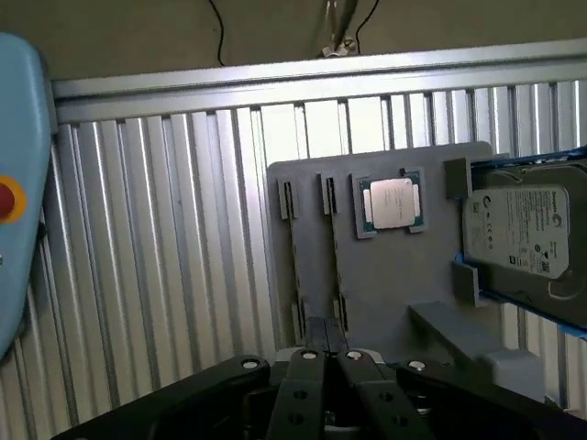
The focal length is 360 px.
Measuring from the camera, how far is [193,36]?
112.0 centimetres

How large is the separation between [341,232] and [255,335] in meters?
0.127

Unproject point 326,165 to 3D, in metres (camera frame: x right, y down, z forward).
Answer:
(0.031, -0.053, 0.325)

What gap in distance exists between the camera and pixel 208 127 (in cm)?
33.0

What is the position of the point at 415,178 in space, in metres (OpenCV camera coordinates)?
(0.108, -0.041, 0.319)

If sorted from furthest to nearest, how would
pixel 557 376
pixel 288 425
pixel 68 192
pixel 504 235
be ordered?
pixel 557 376 → pixel 68 192 → pixel 504 235 → pixel 288 425

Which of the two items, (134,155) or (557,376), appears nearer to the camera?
(134,155)

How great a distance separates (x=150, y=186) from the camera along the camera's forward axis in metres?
0.329

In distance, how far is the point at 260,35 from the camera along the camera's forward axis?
112.5 centimetres

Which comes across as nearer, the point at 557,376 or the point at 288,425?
the point at 288,425

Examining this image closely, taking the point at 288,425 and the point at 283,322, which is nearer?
the point at 288,425

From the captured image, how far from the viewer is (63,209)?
325mm

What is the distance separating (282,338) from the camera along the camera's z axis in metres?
0.343

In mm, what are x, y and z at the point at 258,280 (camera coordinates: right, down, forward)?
(-32, 53, 337)

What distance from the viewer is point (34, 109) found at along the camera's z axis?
27.5 centimetres

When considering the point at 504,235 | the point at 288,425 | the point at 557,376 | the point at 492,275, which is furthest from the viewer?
the point at 557,376

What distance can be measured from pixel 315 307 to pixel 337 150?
0.145 meters

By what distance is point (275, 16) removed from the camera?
3.688 feet

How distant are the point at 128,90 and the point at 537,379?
0.371 metres

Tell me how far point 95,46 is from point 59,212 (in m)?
1.036

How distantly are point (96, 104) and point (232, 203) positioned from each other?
5.88 inches

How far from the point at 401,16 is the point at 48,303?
1242mm

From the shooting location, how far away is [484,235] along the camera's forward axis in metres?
0.294
